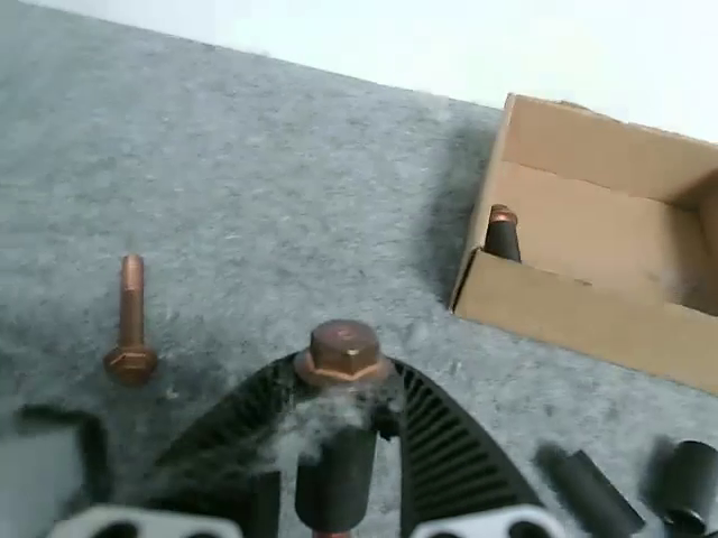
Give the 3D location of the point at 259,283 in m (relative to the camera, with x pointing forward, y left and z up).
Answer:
(0.262, 0.058, -0.007)

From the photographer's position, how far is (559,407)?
23.2cm

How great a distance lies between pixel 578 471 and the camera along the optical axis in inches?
7.82

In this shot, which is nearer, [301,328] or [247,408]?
[247,408]

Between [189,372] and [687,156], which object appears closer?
[189,372]

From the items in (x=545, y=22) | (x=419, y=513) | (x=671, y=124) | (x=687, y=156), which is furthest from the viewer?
(x=671, y=124)

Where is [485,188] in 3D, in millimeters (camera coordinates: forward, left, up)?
(254, -57, 41)

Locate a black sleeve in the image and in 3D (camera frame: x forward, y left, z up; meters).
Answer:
(334, 476), at (0.107, 0.008, -0.044)

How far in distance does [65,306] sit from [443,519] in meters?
0.224

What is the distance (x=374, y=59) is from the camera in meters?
0.408

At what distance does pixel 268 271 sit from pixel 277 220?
41 millimetres

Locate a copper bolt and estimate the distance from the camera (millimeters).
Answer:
[342,350], 101 millimeters

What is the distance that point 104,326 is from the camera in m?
0.234

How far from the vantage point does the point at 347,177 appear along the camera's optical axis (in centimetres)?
32.8

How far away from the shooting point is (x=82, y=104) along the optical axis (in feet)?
1.150

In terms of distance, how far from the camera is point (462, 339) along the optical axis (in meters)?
0.252

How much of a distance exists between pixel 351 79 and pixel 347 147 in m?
0.096

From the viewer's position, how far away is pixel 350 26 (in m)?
0.395

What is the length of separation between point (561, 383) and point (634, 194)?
17.7 cm
